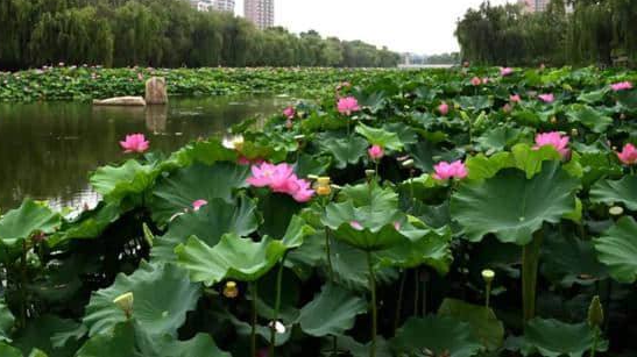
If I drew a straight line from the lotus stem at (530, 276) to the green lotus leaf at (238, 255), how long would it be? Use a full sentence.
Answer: The real-world distance between the lotus stem at (530, 276) and the green lotus leaf at (238, 255) is approximately 1.11 m.
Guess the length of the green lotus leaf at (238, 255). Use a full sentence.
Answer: At its longest, the green lotus leaf at (238, 255) measures roughly 0.47 m.
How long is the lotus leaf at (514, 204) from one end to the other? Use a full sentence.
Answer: From one end to the other, the lotus leaf at (514, 204) is roughly 0.48 m.
